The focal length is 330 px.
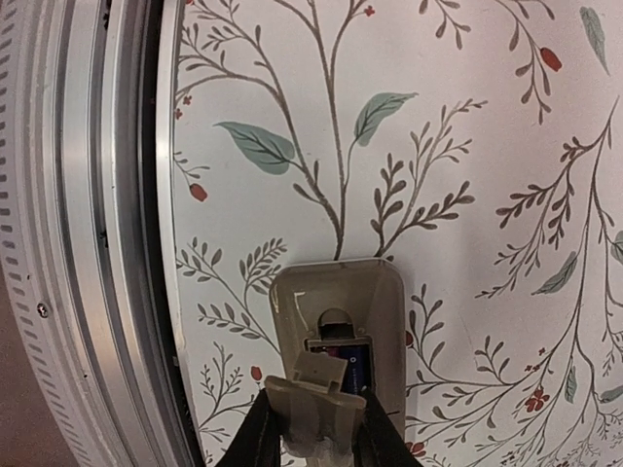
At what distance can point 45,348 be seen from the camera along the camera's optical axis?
0.556 ft

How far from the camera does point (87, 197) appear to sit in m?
0.139

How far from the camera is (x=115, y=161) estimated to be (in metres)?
0.132

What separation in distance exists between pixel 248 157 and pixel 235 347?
8.6cm

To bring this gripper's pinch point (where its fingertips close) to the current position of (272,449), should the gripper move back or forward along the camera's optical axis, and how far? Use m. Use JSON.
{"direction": "back", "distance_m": 0.023}

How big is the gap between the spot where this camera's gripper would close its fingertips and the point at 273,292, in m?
0.042

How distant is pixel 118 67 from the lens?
12.2 cm

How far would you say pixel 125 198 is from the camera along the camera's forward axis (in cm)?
13.9

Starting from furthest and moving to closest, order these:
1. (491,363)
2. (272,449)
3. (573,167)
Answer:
1. (491,363)
2. (573,167)
3. (272,449)

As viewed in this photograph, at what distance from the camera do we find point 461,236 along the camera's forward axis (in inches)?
4.71

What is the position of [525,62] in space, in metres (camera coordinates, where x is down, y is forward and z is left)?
(-0.066, 0.100, -0.083)

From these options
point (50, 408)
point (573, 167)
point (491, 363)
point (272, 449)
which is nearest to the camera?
point (272, 449)

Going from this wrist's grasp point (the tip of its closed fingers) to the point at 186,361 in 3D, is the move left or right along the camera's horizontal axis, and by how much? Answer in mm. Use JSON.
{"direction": "left", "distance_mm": 66}

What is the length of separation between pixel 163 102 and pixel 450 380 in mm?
178

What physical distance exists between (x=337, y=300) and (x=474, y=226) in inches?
2.37

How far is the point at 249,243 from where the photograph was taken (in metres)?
0.132

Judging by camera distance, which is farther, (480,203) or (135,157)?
(135,157)

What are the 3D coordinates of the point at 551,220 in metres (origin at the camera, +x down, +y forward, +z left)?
(-0.004, 0.112, -0.098)

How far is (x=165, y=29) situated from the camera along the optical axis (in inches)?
4.61

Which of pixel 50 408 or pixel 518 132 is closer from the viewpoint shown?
pixel 518 132

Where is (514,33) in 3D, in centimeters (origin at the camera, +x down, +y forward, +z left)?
(-7.8, 9.8, -7.9)

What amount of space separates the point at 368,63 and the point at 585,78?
0.095 metres

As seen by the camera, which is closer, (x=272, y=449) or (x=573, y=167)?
(x=272, y=449)

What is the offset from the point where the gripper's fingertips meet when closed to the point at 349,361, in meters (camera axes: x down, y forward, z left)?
(-0.007, 0.017, -0.011)

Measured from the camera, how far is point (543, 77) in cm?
10.0

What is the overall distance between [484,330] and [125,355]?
187mm

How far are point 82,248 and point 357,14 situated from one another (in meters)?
0.170
